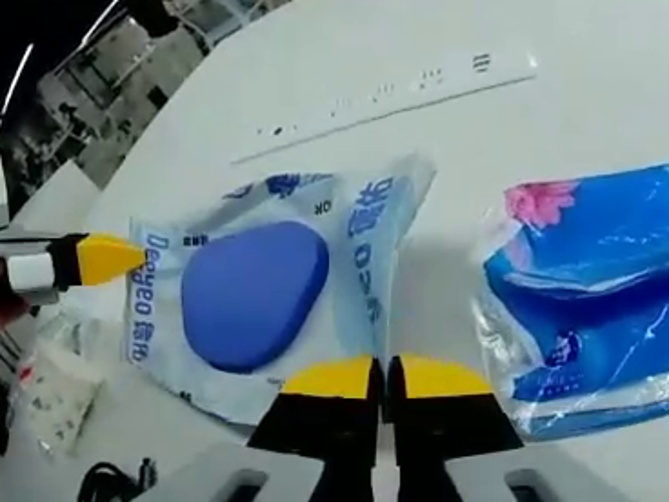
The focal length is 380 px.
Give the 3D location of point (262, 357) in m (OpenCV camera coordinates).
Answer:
(-0.033, 0.049, 0.170)

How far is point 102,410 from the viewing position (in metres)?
0.27

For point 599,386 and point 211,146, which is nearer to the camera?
point 599,386

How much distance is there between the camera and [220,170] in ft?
1.25

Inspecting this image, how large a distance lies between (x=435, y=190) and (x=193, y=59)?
3.64 meters

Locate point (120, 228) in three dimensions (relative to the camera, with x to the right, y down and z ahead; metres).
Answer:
(-0.294, -0.019, 0.470)

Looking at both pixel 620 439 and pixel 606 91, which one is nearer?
pixel 620 439

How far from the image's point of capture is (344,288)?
0.15m

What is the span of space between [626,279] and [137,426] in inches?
11.79

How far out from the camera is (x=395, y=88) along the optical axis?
28.9 cm

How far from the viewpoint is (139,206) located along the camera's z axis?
1.553ft

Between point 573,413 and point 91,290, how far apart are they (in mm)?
498

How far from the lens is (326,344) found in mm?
149

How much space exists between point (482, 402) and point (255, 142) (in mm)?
343

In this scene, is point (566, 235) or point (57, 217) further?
point (57, 217)

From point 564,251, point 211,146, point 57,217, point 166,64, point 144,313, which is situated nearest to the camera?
point 564,251

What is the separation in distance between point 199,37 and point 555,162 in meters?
3.54

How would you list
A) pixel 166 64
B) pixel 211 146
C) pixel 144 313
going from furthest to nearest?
pixel 166 64 → pixel 211 146 → pixel 144 313

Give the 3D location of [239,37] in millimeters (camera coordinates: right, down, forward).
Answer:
(-251, -515, 824)

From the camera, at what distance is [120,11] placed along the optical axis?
13.364 ft

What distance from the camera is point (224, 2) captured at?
7.238ft

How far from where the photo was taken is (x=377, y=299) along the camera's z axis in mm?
124

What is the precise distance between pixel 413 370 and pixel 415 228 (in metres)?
0.11
